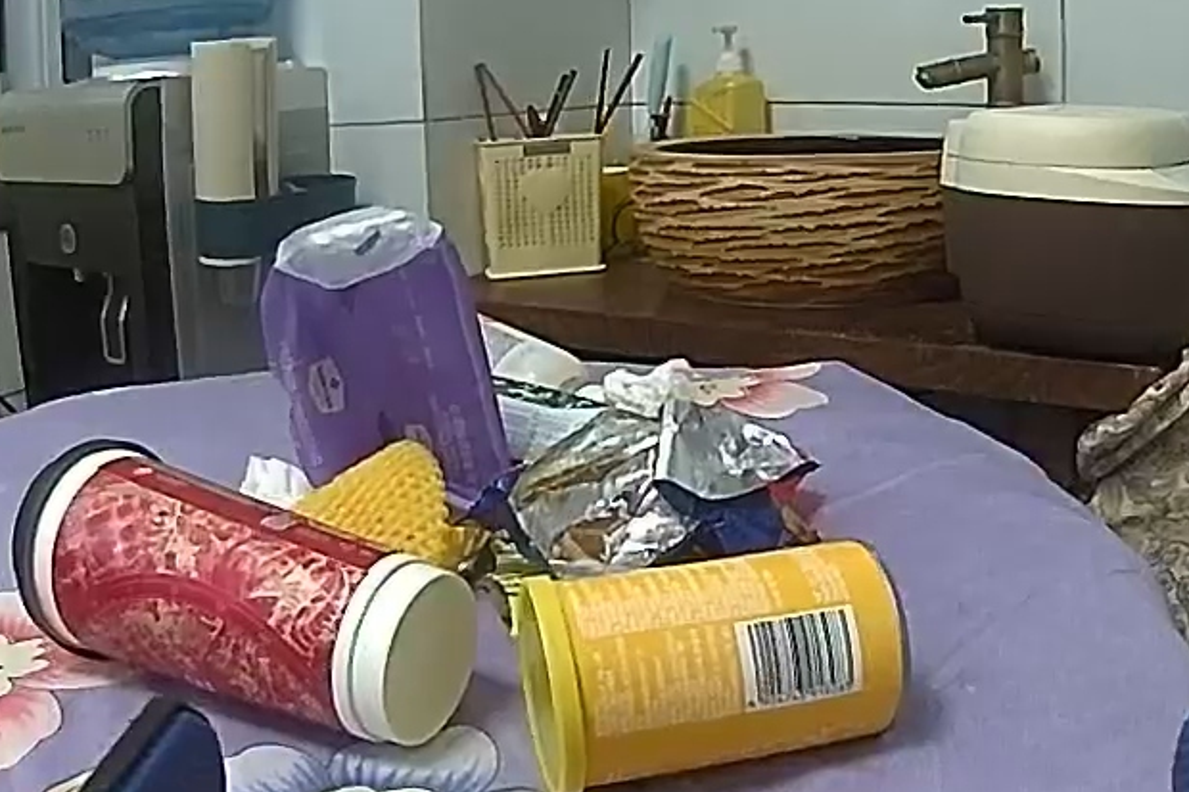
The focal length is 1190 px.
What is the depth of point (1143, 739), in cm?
36.4
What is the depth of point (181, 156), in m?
1.14
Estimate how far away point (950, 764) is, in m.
0.36
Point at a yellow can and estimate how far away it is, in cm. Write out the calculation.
Position in the image: (729, 656)
Edge pixels: (698, 564), (728, 762)
Size in pixels = √((728 − 698)² + (762 − 564)²) = 200 px
Physical size ≈ 6.1 cm
Distance = focal length × physical size / size in pixels = 1190 × 6.1 / 200 = 36.3 cm
